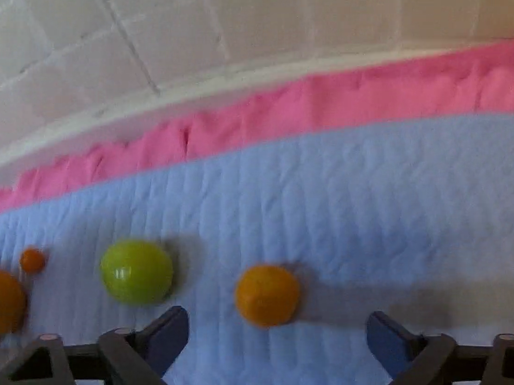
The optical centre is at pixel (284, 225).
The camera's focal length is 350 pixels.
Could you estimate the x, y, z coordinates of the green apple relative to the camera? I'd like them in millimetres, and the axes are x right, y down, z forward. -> -88, 26, 202
